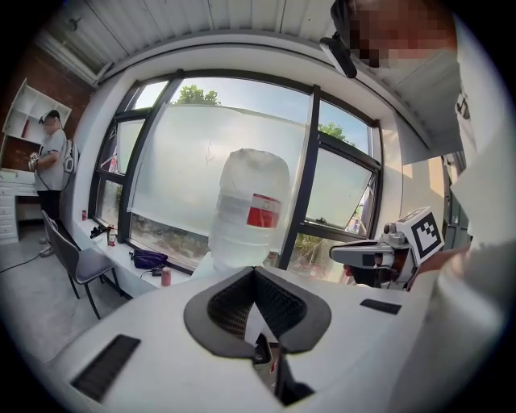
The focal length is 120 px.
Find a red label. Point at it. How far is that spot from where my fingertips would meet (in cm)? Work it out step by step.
Where the fingertips would meet: at (265, 262), depth ≈ 11.0 cm
Red label: at (264, 213), depth ≈ 38.7 cm
Ahead = object depth − fingertip depth = 38.7 − 11.0 = 27.7 cm
Right of the fingertips ≈ 1.5 cm
Down from the fingertips ≈ -3.0 cm
Straight-line distance = √(ahead² + right² + down²) = √(27.7² + 1.5² + (-3.0)²) = 27.9 cm
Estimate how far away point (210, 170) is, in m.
1.010
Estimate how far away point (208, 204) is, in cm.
101.0
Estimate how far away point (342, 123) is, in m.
1.105
